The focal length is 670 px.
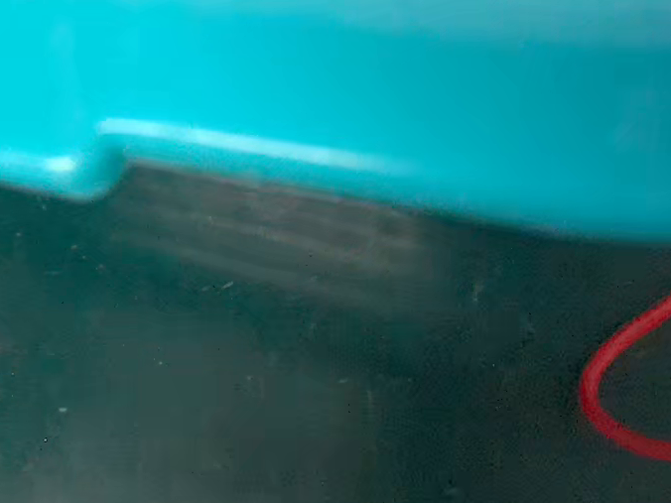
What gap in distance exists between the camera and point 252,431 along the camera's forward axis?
0.463 ft

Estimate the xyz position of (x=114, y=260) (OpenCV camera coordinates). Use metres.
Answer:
(-0.052, 0.002, 0.151)

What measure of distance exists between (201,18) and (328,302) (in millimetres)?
105

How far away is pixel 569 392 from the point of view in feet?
0.45

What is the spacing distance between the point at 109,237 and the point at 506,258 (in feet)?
0.28

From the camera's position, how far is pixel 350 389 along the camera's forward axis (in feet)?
0.46

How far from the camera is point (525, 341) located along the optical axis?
0.461 feet

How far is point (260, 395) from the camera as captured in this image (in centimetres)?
14.2

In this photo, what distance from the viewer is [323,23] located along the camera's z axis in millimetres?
43

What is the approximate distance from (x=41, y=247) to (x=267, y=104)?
0.13 metres

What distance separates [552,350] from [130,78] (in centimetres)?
11.4

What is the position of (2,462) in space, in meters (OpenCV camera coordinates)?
(-0.079, 0.047, 0.144)

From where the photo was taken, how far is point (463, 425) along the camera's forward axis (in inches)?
5.44

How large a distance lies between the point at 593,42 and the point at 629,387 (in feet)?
0.36

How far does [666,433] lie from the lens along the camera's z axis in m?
0.14

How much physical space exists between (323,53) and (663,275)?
11.6cm

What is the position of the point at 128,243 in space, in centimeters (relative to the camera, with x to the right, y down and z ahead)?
(-4.9, -0.2, 15.2)

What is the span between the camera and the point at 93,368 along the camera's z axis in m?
0.15
